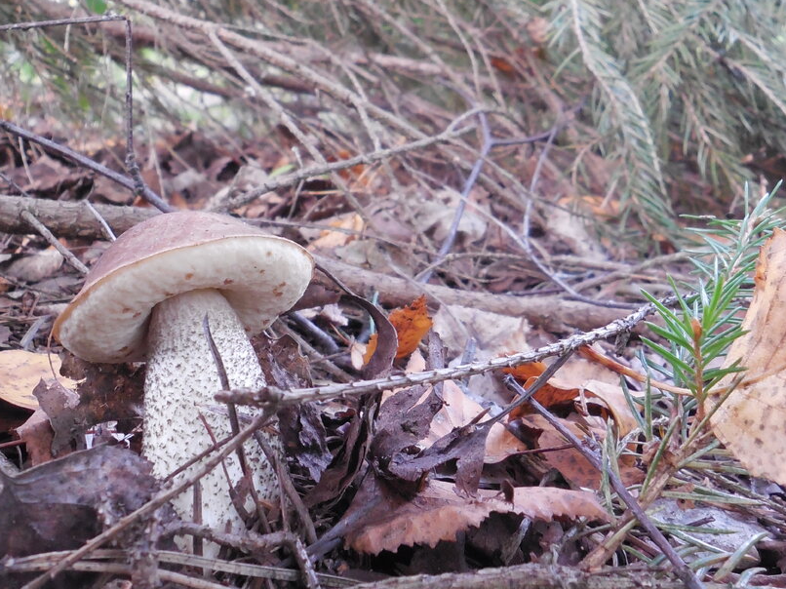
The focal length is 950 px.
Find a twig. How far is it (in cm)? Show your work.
Pixel: (439, 374)
Endpoints: (217, 399), (653, 311)
Span in pixels = √((653 − 217)² + (399 − 311)²) = 445 px
Real span ≈ 12.0 cm
Distance from the camera = focal length × real span ÷ span in pixels = 950 × 12.0 ÷ 445 = 25.6 cm
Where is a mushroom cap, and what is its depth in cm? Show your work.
Pixel: (177, 271)
Endpoints: (58, 316), (304, 248)
Span in pixels = √((304 − 58)² + (316 − 248)²) = 255 px
Real span ≈ 8.1 cm
Distance from the camera = focal length × real span ÷ span in pixels = 950 × 8.1 ÷ 255 = 30.2 cm
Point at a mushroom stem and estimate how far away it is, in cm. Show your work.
Pixel: (192, 397)
Endpoints: (182, 294), (220, 530)
Span in pixels = √((220 − 182)² + (530 − 294)²) = 239 px
Real span ≈ 8.0 cm
Distance from the camera = focal length × real span ÷ span in pixels = 950 × 8.0 ÷ 239 = 31.8 cm
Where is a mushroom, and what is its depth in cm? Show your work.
Pixel: (175, 340)
Endpoints: (179, 212), (205, 523)
Span in pixels = √((205 − 179)² + (523 − 212)²) = 312 px
Real span ≈ 10.4 cm
Distance from the camera = focal length × real span ÷ span in pixels = 950 × 10.4 ÷ 312 = 31.7 cm
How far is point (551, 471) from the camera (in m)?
0.337
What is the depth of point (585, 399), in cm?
36.9
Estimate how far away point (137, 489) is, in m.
0.274
